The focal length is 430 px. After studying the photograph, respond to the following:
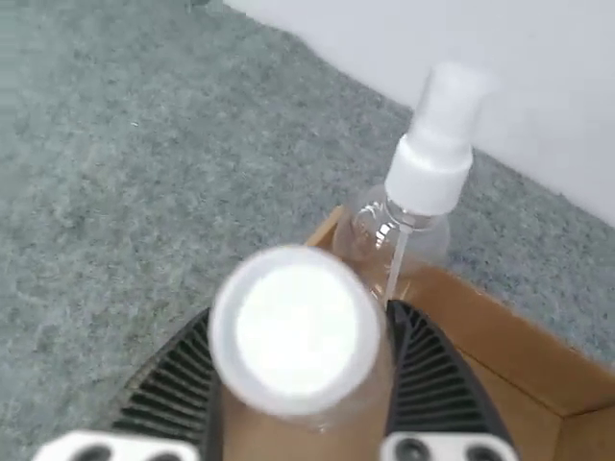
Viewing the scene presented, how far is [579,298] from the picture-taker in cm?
26.0

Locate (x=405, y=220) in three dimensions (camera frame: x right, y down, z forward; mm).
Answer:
(29, -4, 140)

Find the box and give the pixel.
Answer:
[500, 350]

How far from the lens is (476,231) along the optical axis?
276mm

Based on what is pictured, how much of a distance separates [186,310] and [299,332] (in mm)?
157

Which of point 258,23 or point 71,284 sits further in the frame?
point 258,23

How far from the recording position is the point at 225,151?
28.1 cm

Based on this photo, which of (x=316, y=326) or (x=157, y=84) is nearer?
(x=316, y=326)

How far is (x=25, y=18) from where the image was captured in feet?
1.06

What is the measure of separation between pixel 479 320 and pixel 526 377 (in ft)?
0.13

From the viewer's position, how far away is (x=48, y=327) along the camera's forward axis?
0.673ft

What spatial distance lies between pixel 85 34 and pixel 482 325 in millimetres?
338

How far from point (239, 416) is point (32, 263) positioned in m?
0.13

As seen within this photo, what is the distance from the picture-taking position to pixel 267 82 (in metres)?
0.32

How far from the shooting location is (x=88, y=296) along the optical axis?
0.710 ft

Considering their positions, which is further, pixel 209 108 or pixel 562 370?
pixel 209 108

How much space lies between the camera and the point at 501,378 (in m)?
0.22

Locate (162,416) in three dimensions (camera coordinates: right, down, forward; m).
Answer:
(-0.028, 0.034, 0.079)
